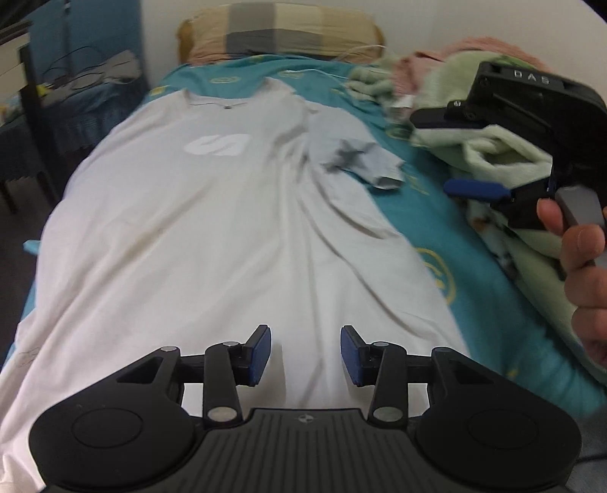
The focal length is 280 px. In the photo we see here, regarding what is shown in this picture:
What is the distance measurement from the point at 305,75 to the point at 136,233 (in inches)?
26.64

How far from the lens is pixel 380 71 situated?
584 millimetres

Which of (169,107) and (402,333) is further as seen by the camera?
(169,107)

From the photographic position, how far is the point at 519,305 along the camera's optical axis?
0.943ft

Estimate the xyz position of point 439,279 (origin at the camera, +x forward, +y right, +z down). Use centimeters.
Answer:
(28.6, 14.5, 1.6)

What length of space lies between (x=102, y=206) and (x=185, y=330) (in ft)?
0.67

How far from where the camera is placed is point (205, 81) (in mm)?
585

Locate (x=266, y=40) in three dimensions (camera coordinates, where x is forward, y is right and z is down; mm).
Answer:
(725, -135, -755)

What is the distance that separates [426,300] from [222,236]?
20.7 centimetres

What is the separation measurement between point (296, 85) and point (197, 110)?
27.9 centimetres

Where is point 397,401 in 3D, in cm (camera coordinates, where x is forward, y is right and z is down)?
(6.5, 2.4, 3.6)

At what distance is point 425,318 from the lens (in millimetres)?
236

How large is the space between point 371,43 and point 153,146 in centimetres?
94.5

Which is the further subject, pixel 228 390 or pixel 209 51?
pixel 209 51

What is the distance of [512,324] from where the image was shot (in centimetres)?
27.1

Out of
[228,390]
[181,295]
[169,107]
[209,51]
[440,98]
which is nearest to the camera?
[228,390]

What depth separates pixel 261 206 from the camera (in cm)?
29.6

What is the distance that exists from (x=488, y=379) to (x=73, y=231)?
38.1 centimetres

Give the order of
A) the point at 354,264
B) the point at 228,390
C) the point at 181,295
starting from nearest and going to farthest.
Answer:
1. the point at 228,390
2. the point at 181,295
3. the point at 354,264

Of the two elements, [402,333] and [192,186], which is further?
[192,186]

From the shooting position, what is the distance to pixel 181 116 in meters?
0.44

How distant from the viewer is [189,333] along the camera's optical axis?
0.20m

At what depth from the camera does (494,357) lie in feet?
0.77
